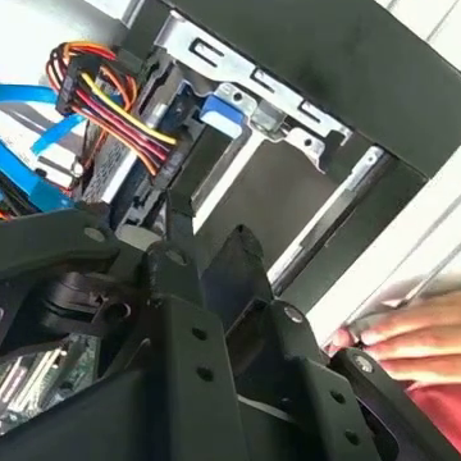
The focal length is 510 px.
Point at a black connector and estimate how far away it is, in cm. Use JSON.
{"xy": [85, 63], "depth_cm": 19.2}
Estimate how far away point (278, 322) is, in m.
0.121
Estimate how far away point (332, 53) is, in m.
0.173
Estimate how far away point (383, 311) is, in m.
0.487
